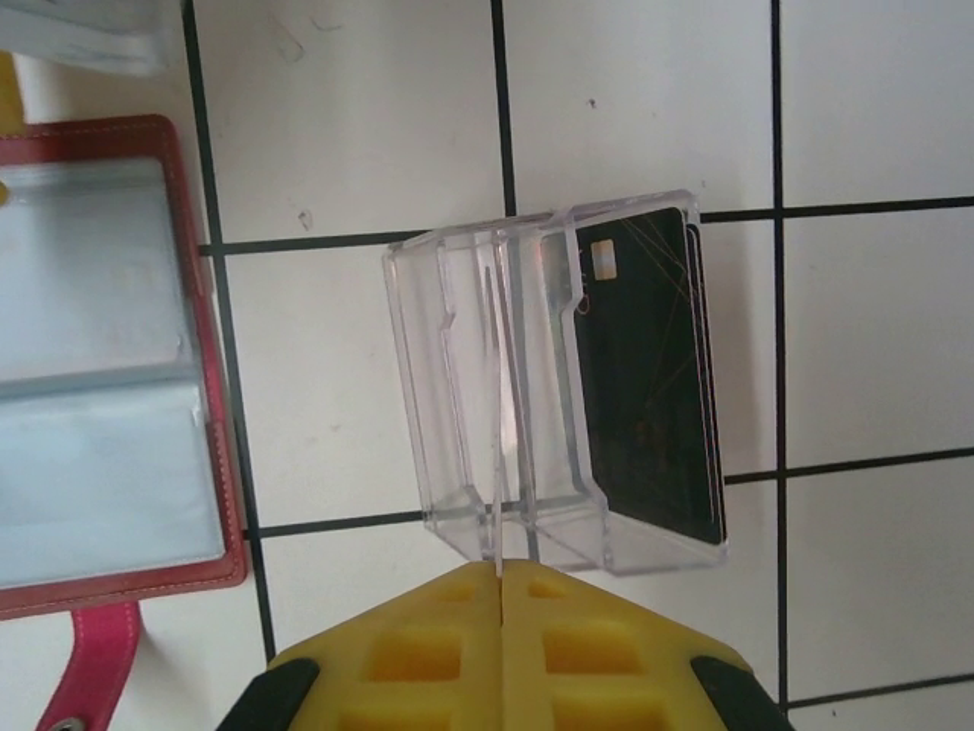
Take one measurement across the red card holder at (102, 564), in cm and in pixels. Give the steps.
Real span: about 15.9 cm
Edge pixels: (67, 122), (124, 601)
Span in pixels = sqrt((124 - 67)^2 + (601 - 122)^2) = 482 px
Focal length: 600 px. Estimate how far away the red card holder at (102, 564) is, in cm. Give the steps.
Distance = focal length * real span / span in pixels = 600 * 15.9 / 482 = 19.8 cm
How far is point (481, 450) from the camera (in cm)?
21.8
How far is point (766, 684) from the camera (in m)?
0.24
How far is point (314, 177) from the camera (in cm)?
20.1
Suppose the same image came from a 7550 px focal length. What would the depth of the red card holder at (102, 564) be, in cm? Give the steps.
Distance = focal length * real span / span in pixels = 7550 * 15.9 / 482 = 249.1 cm
